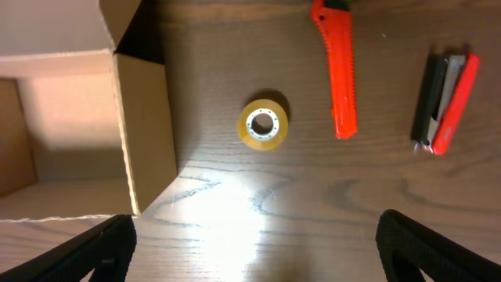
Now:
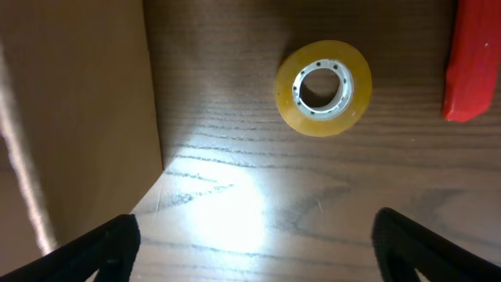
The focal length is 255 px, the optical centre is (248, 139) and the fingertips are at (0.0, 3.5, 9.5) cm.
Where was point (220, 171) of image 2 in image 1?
[211, 174]
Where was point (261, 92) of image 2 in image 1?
[232, 126]
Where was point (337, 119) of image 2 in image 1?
[272, 140]
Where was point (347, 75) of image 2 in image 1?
[275, 116]
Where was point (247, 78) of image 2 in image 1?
[223, 120]
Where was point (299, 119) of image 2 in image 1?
[252, 141]
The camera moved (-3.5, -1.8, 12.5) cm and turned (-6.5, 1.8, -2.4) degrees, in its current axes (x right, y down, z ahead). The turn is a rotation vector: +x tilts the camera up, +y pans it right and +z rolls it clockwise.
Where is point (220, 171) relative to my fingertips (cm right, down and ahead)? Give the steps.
Match in image 1: (211, 174)
Lens distortion: small
With the camera's turn undone = (211, 174) rotated by (6.5, -1.8, 2.4) degrees = (202, 143)
Shift in y = 143 - 171 = -28 px
Pixels from centre = 143 - 139 = 4 px
Depth = (focal length · move down - pixels from centre · move ahead) / shift = (255 · (-1.8) - 4 · 12.5) / (-28) = (-459 - 50) / (-28) = -509 / (-28) = 18.2 cm
Right of the camera = (x - centre x) · depth / focal length = (220 - 248) · 18.2 / 255 = -2.0 cm
Down from the camera = (y - centre y) · depth / focal length = (171 - 139) · 18.2 / 255 = 2.3 cm
Offset = (right, down, depth) - fingertips = (-2.0, 2.3, 18.2) - (0.0, 3.5, 9.5) = (-2.0, -1.2, 8.7) cm
If I closed now, would that point be between the fingertips? no
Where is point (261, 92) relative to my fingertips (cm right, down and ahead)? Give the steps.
Match in image 1: (232, 126)
Lens distortion: small
With the camera's turn undone = (232, 126) rotated by (6.5, -1.8, 2.4) degrees = (225, 96)
Shift in x = 225 - 261 = -36 px
Pixels from centre = 225 - 248 = -23 px
Depth = (focal length · move right - pixels from centre · move ahead) / shift = (255 · (-3.5) - (-23) · 12.5) / (-36) = (-892.5 - (-287.5)) / (-36) = -605 / (-36) = 16.8 cm
Right of the camera = (x - centre x) · depth / focal length = (261 - 248) · 16.8 / 255 = 0.9 cm
Down from the camera = (y - centre y) · depth / focal length = (92 - 139) · 16.8 / 255 = -3.1 cm
Offset = (right, down, depth) - fingertips = (0.9, -3.1, 16.8) - (0.0, 3.5, 9.5) = (0.9, -6.6, 7.3) cm
If I closed now, would that point be between the fingertips? no
